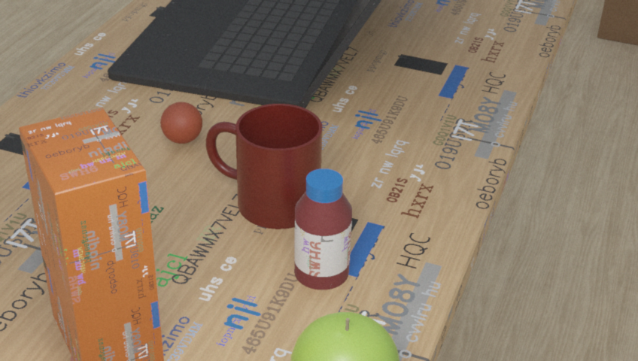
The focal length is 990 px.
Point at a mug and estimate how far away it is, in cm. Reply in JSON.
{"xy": [270, 168], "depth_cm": 86.9}
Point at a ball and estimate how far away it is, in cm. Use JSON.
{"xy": [181, 122], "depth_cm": 99.0}
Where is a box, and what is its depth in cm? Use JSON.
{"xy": [95, 237], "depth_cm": 67.3}
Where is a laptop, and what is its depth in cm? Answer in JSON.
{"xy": [244, 48], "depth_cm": 116.4}
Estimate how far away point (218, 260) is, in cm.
87.0
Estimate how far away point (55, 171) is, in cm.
65.9
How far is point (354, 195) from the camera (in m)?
0.954
